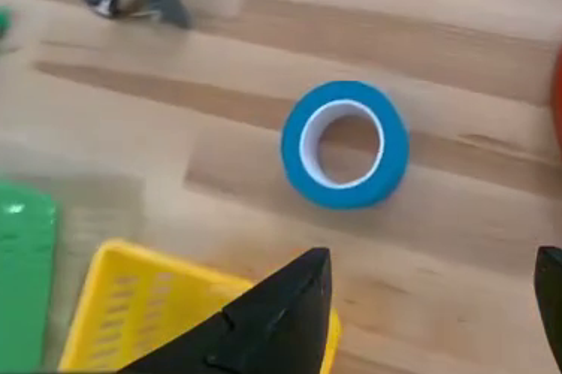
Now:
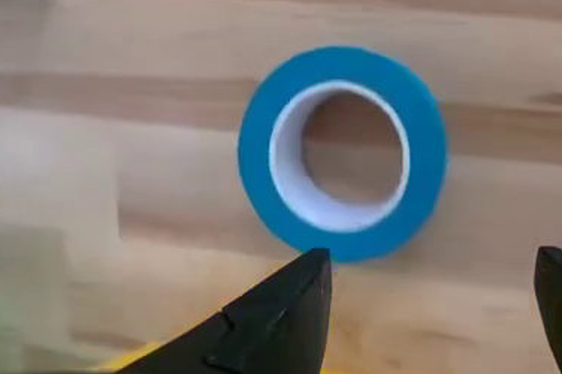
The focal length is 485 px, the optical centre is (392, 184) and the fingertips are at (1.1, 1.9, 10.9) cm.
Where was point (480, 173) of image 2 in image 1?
[426, 175]
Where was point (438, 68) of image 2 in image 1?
[410, 109]
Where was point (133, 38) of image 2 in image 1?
[229, 66]
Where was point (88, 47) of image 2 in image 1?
[200, 67]
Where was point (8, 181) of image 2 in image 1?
[119, 142]
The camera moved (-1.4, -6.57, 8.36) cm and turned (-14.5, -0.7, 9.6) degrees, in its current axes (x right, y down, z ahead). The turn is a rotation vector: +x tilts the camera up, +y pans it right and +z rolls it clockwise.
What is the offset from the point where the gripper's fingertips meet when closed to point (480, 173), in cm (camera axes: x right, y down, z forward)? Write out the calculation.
Same point in image 1: (426, 175)
Lens distortion: small
Corrected for the turn = (426, 175) rotated by (14.5, 0.7, -9.6) degrees = (421, 43)
Parallax in y = 43 - 173 = -130 px
Pixels from centre = 43 - 184 = -141 px
Depth = (focal length · move down - pixels from centre · move ahead) / parallax = (485 · (-6.57) - (-141) · 8.36) / (-130) = (-3186.45 - (-1178.76)) / (-130) = -2007.69 / (-130) = 15.4 cm
Right of the camera = (x - centre x) · depth / focal length = (480 - 392) · 15.4 / 485 = 2.8 cm
Down from the camera = (y - centre y) · depth / focal length = (173 - 184) · 15.4 / 485 = -0.3 cm
Offset = (right, down, depth) - fingertips = (2.8, -0.3, 15.4) - (1.1, 1.9, 10.9) = (1.7, -2.2, 4.5) cm
Between the fingers? no
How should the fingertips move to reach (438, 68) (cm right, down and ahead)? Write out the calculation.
Same point in image 1: (410, 109)
Lens distortion: small
Corrected for the turn = (410, 109) rotated by (14.5, 0.7, -9.6) degrees = (393, -27)
Parallax in y = -27 - 68 = -95 px
Pixels from centre = -27 - 184 = -211 px
Depth = (focal length · move down - pixels from centre · move ahead) / parallax = (485 · (-6.57) - (-211) · 8.36) / (-95) = (-3186.45 - (-1763.96)) / (-95) = -1422.49 / (-95) = 15.0 cm
Right of the camera = (x - centre x) · depth / focal length = (438 - 392) · 15.0 / 485 = 1.4 cm
Down from the camera = (y - centre y) · depth / focal length = (68 - 184) · 15.0 / 485 = -3.6 cm
Offset = (right, down, depth) - fingertips = (1.4, -3.6, 15.0) - (1.1, 1.9, 10.9) = (0.3, -5.5, 4.1) cm
Between the fingers? no
